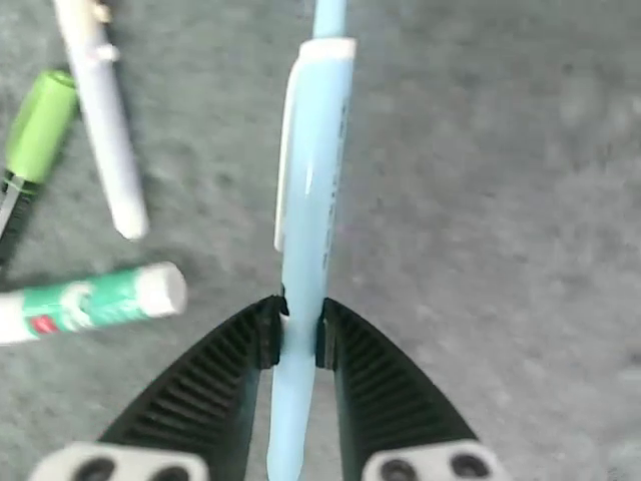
<question>So how far away from us is the spot at (7,115) in this picture? Round it.</question>
<answer>Around 17 centimeters</answer>
<question>How far into the scene is the blue pen at (311,151), counting from the camera? Round it.</question>
<answer>Around 11 centimeters</answer>
<question>As seen in the photo, which lies farther from the camera: the spot at (128,277) or the spot at (453,384)?</question>
<answer>The spot at (453,384)</answer>
